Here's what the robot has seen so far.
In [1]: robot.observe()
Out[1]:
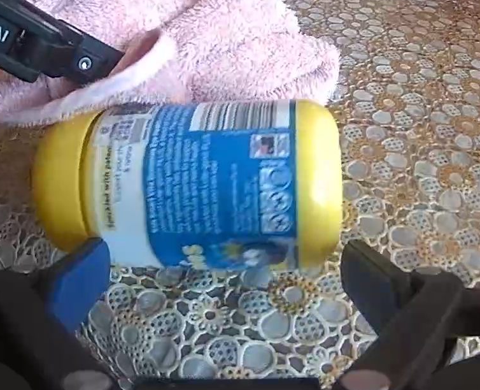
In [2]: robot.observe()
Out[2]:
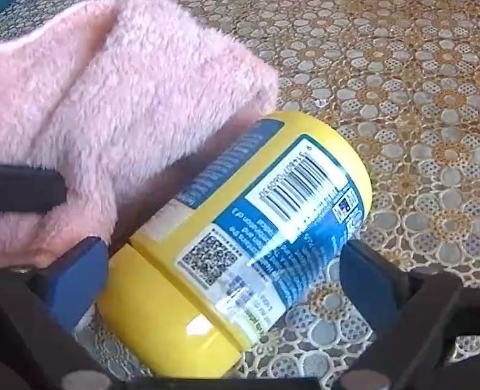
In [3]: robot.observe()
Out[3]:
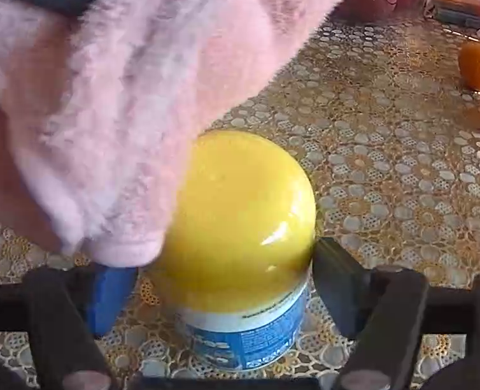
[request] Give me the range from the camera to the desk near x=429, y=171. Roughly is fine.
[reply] about 319 millimetres
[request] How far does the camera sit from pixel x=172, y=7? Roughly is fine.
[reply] about 76 millimetres
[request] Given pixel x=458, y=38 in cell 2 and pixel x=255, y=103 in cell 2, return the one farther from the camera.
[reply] pixel x=458, y=38 in cell 2
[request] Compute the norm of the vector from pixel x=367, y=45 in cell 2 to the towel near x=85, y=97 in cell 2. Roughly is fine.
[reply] about 231 millimetres
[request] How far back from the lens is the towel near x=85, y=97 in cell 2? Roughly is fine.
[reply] about 144 millimetres
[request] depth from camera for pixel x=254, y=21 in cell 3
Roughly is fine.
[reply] about 87 millimetres
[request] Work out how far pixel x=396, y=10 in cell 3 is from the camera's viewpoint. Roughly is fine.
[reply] about 512 millimetres
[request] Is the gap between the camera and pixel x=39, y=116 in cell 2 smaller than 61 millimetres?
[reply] no
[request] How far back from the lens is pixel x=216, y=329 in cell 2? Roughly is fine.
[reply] about 129 millimetres
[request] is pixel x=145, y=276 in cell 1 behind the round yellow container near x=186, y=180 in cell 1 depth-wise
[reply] yes
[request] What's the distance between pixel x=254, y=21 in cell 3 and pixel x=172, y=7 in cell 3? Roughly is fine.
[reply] about 18 millimetres
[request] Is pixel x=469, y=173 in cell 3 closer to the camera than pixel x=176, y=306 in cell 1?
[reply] no
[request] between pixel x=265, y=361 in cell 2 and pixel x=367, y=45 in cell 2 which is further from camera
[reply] pixel x=367, y=45 in cell 2
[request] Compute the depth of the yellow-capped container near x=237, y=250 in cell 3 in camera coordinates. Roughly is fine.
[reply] about 118 millimetres
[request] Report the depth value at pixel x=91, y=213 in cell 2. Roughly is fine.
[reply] about 152 millimetres
